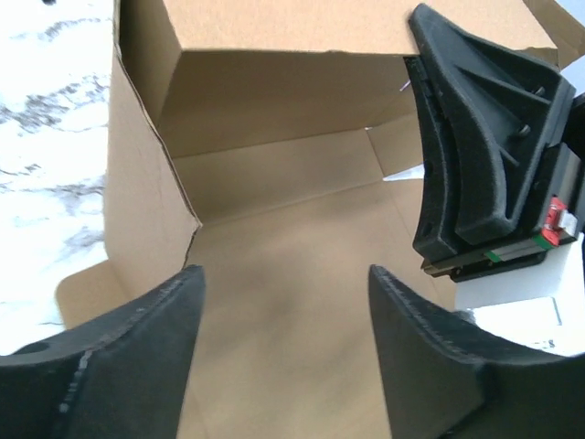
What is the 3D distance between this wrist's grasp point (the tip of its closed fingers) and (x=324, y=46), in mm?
93

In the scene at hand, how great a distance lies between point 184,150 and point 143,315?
22.8cm

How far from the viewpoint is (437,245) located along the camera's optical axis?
17.6 cm

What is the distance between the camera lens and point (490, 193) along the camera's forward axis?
0.506 ft

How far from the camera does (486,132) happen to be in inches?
6.51

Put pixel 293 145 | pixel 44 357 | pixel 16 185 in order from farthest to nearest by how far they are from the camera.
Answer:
pixel 293 145 → pixel 16 185 → pixel 44 357

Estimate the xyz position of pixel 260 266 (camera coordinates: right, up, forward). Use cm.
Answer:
(-2.5, -3.7, 31.2)

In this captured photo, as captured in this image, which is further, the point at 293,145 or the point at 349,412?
the point at 293,145

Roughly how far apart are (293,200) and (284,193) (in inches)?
0.41

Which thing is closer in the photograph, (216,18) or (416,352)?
(416,352)

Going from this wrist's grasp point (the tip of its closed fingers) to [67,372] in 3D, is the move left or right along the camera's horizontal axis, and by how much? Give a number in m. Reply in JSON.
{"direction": "left", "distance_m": 0.033}

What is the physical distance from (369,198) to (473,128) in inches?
8.85

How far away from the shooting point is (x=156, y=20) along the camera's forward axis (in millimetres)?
136

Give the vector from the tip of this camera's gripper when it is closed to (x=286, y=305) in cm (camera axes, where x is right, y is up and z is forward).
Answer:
(-0.2, -4.7, 16.1)

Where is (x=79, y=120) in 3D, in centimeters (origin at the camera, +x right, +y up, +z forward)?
(-15.4, 7.2, 29.1)

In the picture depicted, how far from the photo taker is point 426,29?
0.621ft

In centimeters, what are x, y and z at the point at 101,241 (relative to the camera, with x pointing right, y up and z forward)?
(-12.8, -1.5, 26.7)

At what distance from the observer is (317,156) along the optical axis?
384 mm

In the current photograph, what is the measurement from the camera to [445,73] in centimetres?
18.0

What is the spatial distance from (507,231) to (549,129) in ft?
0.194

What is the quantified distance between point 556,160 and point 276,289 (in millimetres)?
211

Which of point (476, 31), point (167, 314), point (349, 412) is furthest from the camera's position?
point (349, 412)

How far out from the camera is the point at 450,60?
7.36 inches

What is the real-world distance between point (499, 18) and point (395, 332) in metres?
0.221

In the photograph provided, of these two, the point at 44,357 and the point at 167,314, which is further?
the point at 167,314

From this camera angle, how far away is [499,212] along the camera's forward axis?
0.482 feet

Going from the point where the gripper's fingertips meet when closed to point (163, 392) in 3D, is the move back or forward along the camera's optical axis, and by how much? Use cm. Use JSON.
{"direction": "back", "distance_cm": 4.5}
